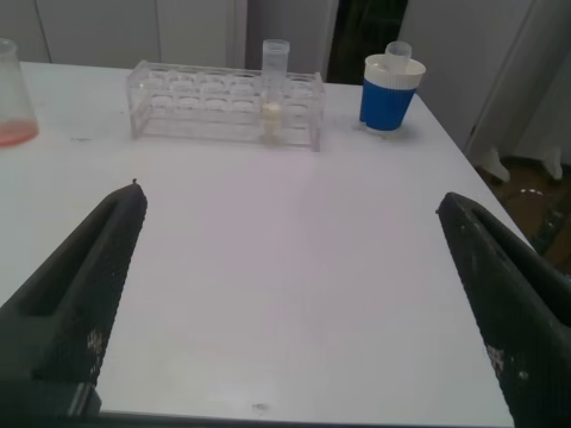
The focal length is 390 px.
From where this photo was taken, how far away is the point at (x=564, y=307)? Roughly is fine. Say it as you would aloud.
eight centimetres
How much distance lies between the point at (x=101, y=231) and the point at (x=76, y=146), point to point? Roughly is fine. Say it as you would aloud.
forty-two centimetres
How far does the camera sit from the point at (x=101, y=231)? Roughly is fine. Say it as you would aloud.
ten centimetres
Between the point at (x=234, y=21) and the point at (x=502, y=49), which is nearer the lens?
the point at (x=234, y=21)
